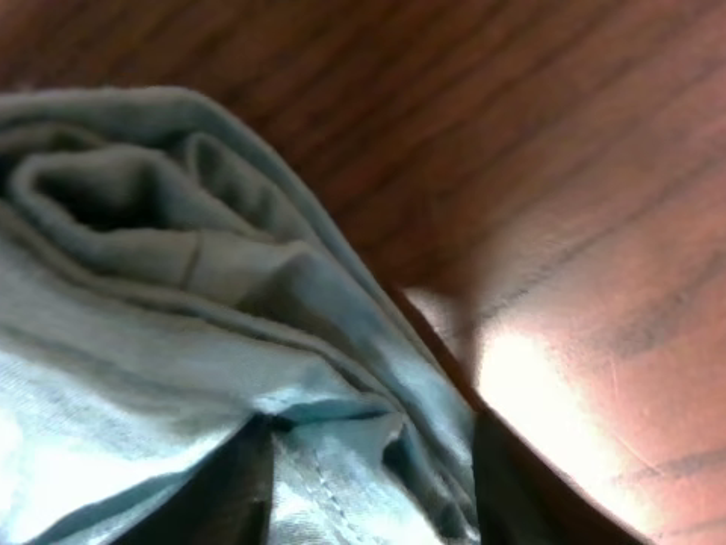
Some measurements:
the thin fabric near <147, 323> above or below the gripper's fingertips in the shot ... Above
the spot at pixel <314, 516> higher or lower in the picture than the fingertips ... Lower
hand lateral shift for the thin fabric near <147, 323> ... Left: 0.034 metres
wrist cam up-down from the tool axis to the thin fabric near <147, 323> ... Up: 0.032 metres
